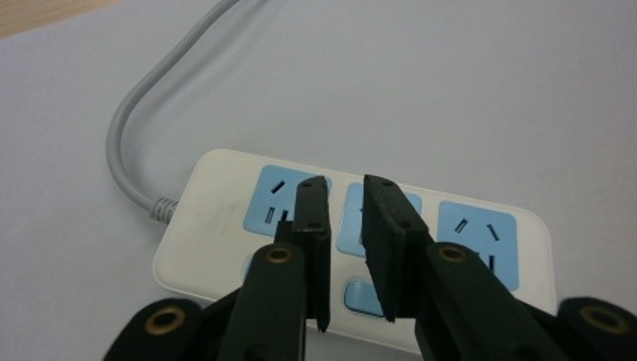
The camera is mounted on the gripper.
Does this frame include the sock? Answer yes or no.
no
What depth does the camera see the power strip at pixel [218, 218] at, in mm?
147 mm
